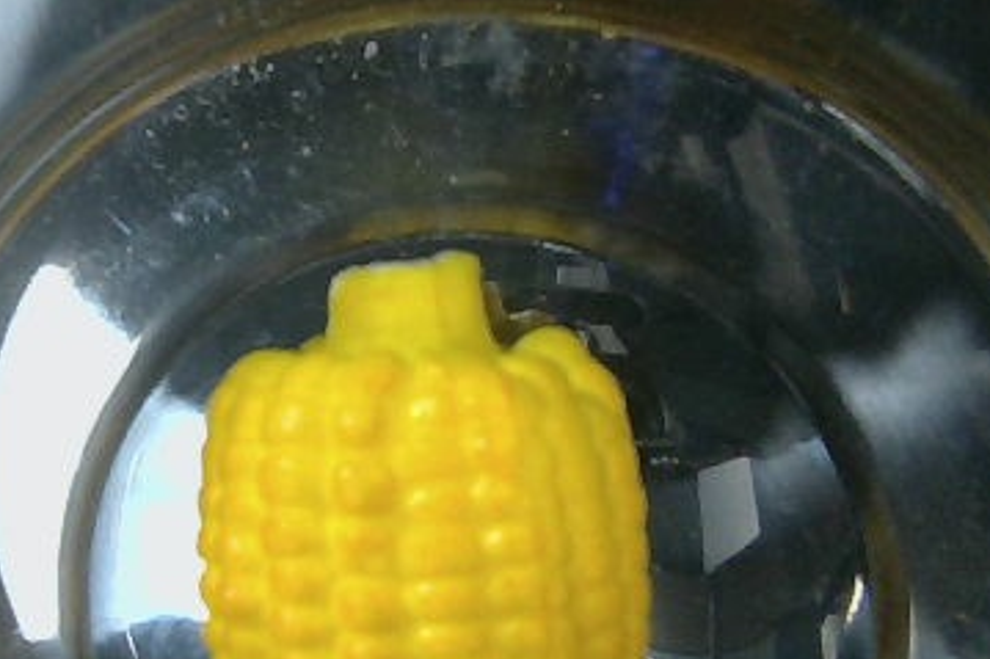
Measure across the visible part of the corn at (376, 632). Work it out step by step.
Actual span: about 4.8 cm
Opposite edges: (208, 632), (646, 632)
Span in pixels = 646 - 208 = 438 px
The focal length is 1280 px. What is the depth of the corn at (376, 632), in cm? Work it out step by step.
Depth = focal length * actual span / span in pixels = 1280 * 4.8 / 438 = 14.0 cm
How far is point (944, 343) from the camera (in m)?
0.18
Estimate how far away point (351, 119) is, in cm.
19.4
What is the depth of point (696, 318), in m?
0.19
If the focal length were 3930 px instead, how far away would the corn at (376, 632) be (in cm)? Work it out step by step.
Depth = focal length * actual span / span in pixels = 3930 * 4.8 / 438 = 43.1 cm
